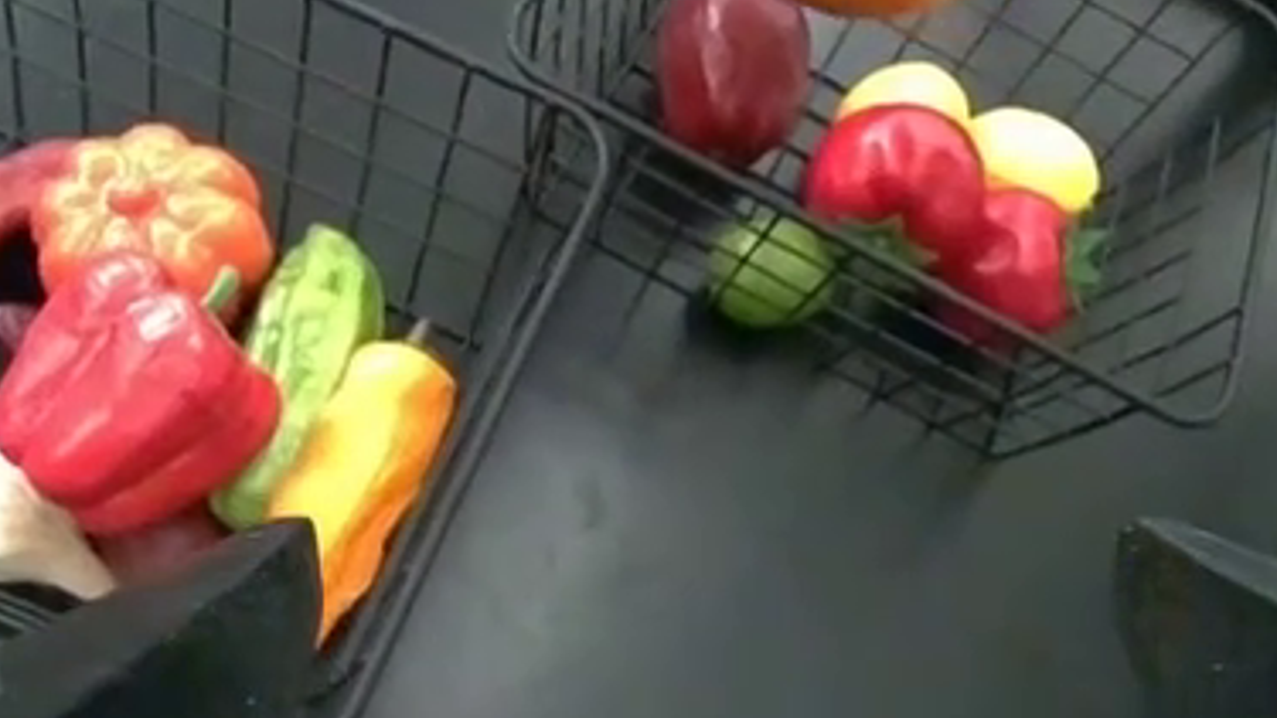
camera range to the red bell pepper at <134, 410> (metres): 0.31
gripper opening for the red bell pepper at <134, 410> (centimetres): 7
